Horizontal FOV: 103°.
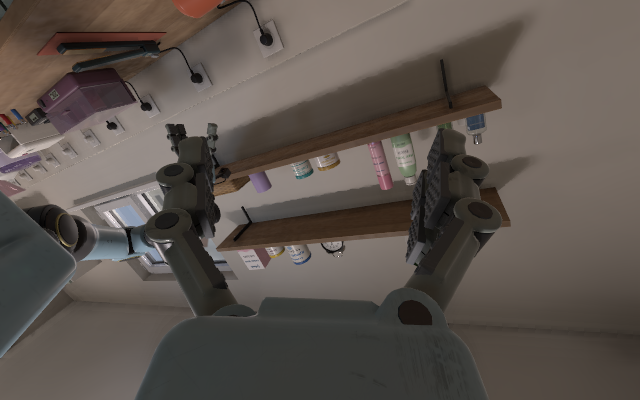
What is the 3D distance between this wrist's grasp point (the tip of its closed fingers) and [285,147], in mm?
925

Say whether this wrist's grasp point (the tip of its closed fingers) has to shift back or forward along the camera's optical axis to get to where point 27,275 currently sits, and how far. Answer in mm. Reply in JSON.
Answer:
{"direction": "forward", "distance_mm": 171}

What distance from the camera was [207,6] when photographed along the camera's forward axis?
54.4 cm

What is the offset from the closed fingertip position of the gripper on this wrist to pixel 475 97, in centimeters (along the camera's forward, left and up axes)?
(52.7, -40.6, 24.3)

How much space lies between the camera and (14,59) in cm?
59.9

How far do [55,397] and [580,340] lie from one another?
10.496 ft

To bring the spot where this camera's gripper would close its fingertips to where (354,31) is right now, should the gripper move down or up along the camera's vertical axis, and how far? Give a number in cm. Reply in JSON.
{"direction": "up", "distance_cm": 48.7}

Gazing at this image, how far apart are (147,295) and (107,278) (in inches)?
19.27

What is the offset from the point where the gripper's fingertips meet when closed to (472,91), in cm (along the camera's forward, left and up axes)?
(58.9, -43.4, 28.5)

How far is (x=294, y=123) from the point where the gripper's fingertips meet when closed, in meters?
0.907

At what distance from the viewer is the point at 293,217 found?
1253 mm

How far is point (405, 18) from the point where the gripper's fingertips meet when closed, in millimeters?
795

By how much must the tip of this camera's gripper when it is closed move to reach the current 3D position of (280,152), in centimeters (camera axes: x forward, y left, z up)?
(84.4, 15.1, 15.8)

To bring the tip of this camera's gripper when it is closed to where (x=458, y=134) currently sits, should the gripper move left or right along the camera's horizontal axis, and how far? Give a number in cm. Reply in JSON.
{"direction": "right", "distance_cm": 6.8}

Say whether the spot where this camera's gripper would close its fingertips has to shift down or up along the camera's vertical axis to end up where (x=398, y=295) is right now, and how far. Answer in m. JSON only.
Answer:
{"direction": "down", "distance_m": 0.047}

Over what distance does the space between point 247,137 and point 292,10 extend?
1.653 ft

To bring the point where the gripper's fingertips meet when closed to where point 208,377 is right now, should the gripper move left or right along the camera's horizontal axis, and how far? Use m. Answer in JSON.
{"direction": "left", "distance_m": 0.019}

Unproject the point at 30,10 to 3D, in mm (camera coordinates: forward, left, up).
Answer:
(468, 526, 344)

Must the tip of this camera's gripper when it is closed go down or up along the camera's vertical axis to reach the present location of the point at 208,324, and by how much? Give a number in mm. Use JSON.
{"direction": "down", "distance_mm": 50}

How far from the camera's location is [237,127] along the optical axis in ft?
3.607
